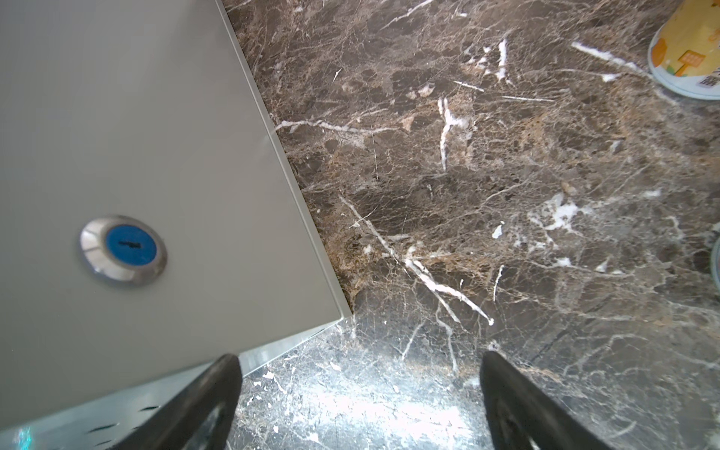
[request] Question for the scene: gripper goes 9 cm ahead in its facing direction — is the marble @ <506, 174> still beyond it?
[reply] yes
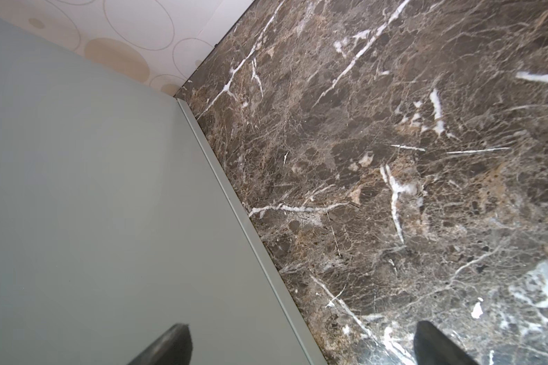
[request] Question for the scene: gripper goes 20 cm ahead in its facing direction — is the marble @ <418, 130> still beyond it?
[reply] no
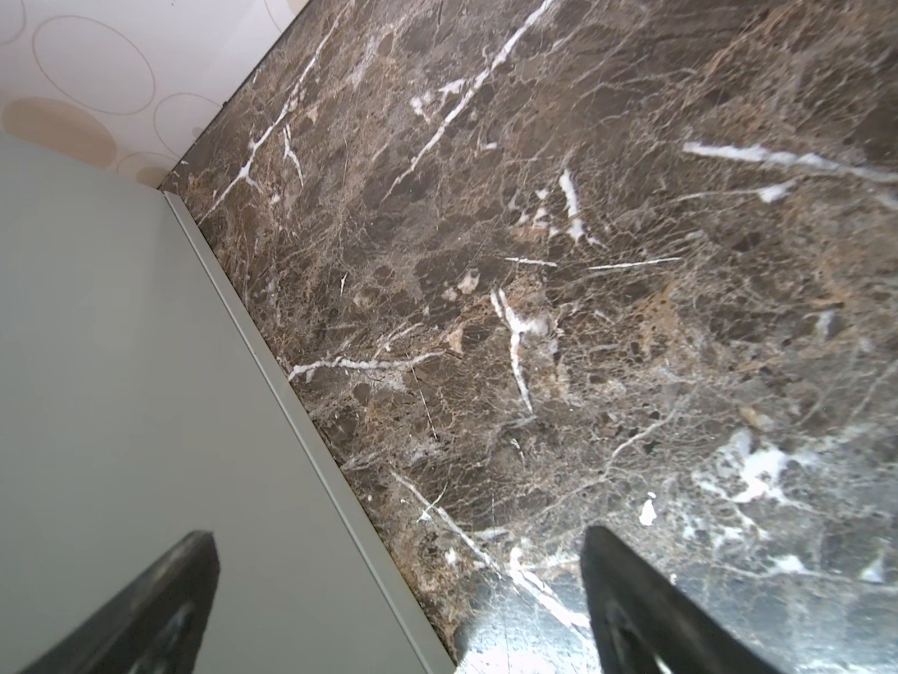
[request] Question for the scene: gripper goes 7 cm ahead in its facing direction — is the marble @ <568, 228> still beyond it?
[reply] yes
